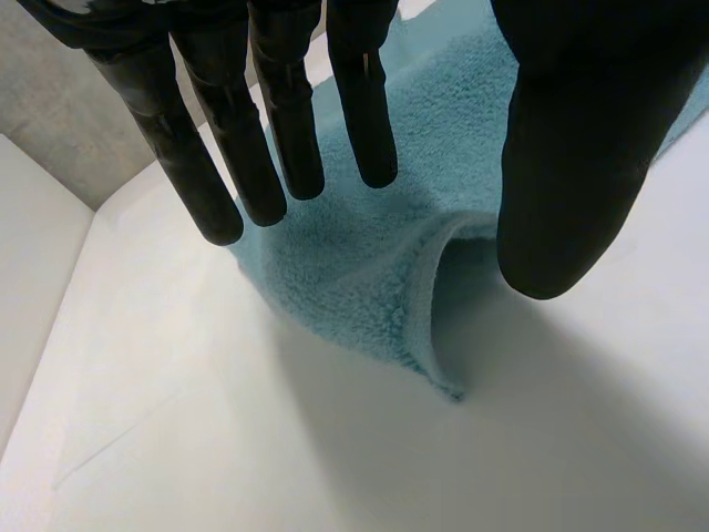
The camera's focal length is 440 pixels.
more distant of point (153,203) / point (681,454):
Point (153,203).
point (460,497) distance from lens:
4.8 inches.
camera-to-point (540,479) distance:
4.6 inches.
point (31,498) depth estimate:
9.5 inches.
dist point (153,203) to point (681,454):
20.7 inches.
